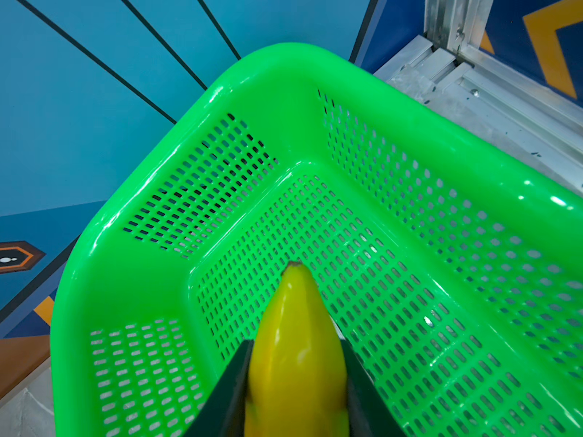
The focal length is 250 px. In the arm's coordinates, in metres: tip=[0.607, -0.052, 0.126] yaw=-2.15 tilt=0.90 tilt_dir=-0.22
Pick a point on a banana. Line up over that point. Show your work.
Banana: pixel (293, 302)
Where the gripper would land: (296, 353)
Offset right in the picture ≈ 0.007 m
Offset up in the picture ≈ 0.017 m
Picture right, in the arm's axes = (cos(yaw), sin(yaw)) = (cos(-2.15), sin(-2.15)) = (-0.547, -0.837)
Picture up, in the arm's axes = (-sin(yaw), cos(yaw)) = (0.837, -0.547)
Move = offset right × picture right + offset up × picture up = 0.007 × (-0.547, -0.837) + 0.017 × (0.837, -0.547) = (0.010, -0.015) m
New position = tip + move = (0.607, -0.052) + (0.010, -0.015) = (0.617, -0.067) m
Distance to move = √(0.010² + (-0.015)²) = 0.018 m
Lined up already (within 0.02 m)? 0.018 < 0.02, so yes
